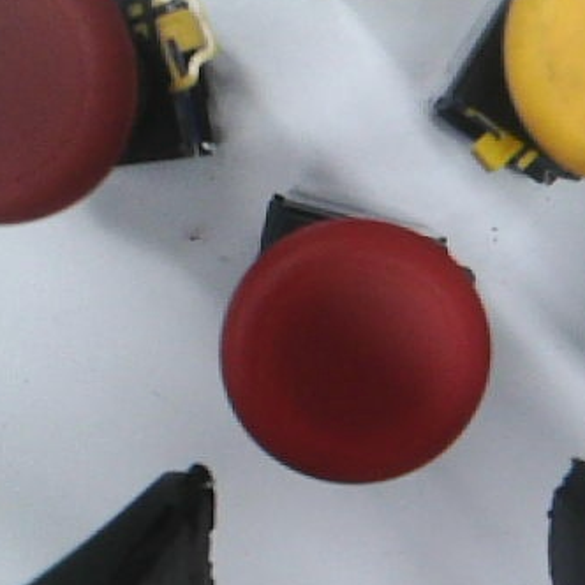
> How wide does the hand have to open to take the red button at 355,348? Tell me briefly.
Something like 3.8 cm.
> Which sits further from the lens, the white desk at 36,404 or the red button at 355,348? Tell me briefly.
Probably the white desk.
